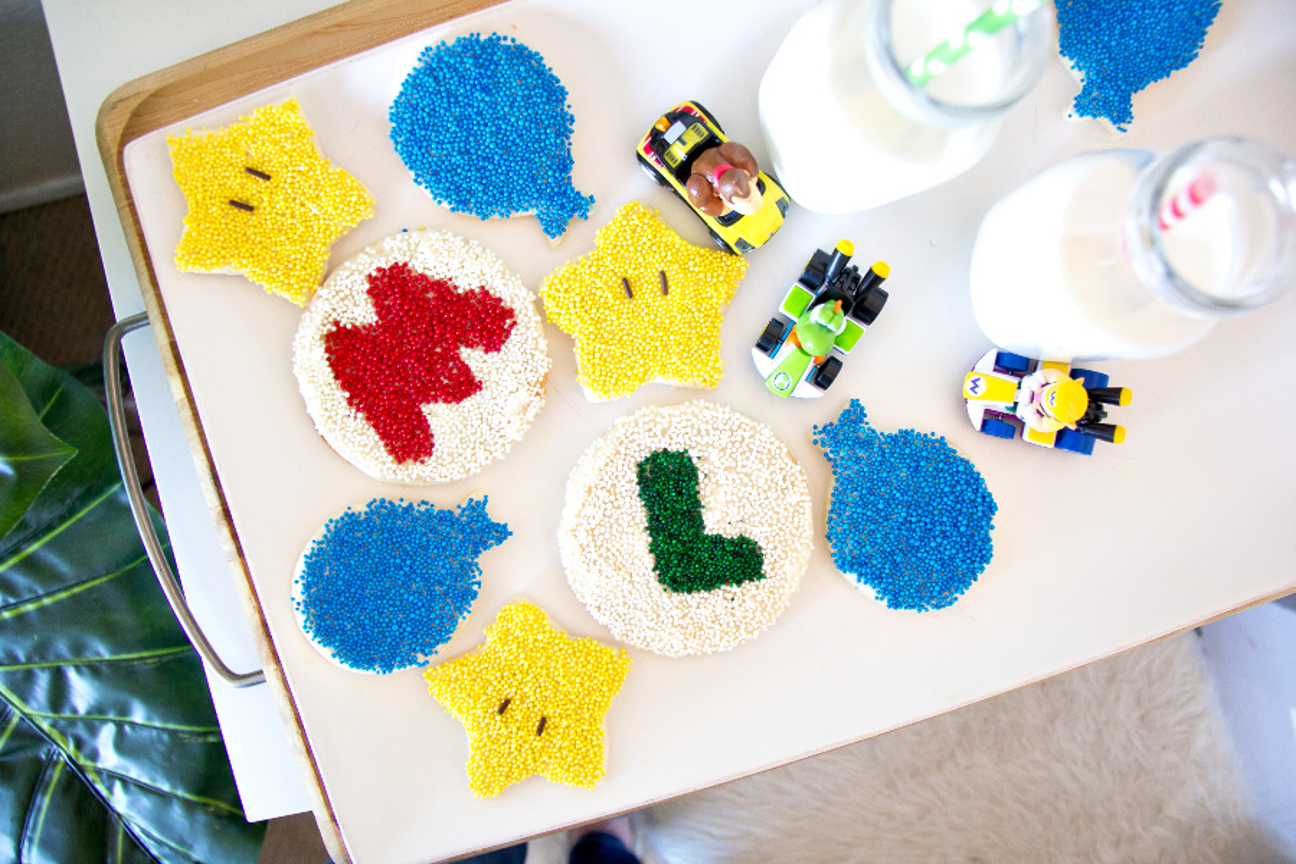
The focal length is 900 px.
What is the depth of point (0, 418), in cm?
27.6
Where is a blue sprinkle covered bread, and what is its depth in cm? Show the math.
Position in the image: (392, 582)
Endpoints: (306, 634), (496, 522)
Size in pixels = √((496 - 306)² + (634 - 522)²) = 221 px
Real size ≈ 7.4 cm
Distance from the camera = focal length · real size / size in pixels = 900 · 7.4 / 221 = 30.1 cm
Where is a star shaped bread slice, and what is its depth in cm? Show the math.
Position in the image: (264, 200)
Endpoints: (167, 136), (327, 252)
Size in pixels = √((327 - 167)² + (252 - 136)²) = 198 px
Real size ≈ 6.6 cm
Distance from the camera = focal length · real size / size in pixels = 900 · 6.6 / 198 = 30.0 cm
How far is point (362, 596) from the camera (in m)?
0.30
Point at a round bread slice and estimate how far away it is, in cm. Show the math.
Position in the image: (686, 545)
Endpoints: (599, 619), (772, 432)
Size in pixels = √((772 - 599)² + (619 - 432)²) = 255 px
Real size ≈ 8.8 cm
Distance from the camera = focal length · real size / size in pixels = 900 · 8.8 / 255 = 31.1 cm
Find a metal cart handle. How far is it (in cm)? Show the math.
Position in the image: (141, 509)
Endpoints: (110, 330), (225, 681)
Size in pixels = √((225 - 110)² + (681 - 330)²) = 369 px
Real size ≈ 12.5 cm
Distance from the camera = focal length · real size / size in pixels = 900 · 12.5 / 369 = 30.5 cm
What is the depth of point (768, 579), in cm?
30.9
